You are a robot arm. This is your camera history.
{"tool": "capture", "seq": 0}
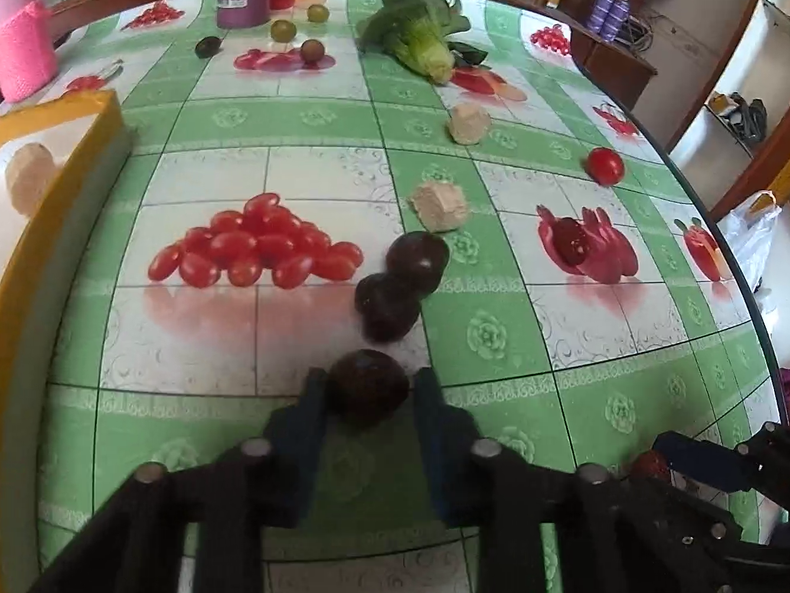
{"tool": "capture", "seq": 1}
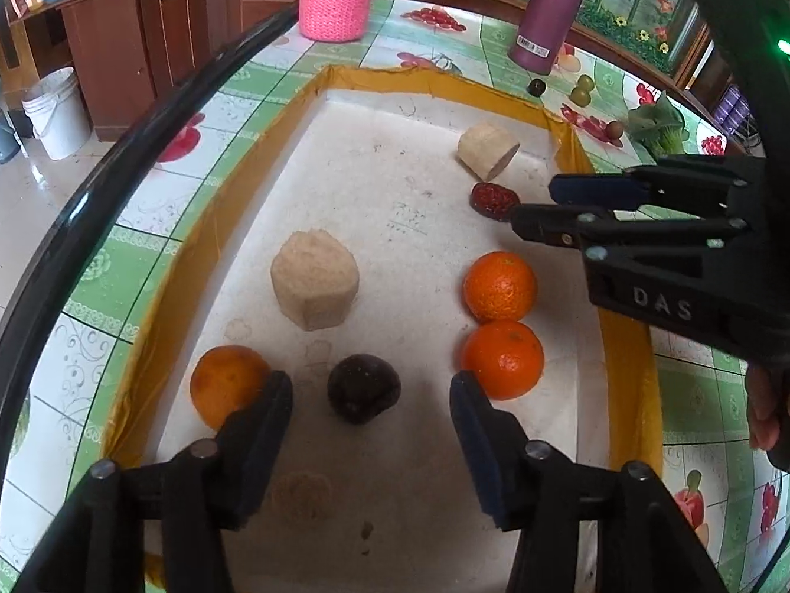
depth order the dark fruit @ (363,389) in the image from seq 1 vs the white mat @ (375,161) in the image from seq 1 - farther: white mat
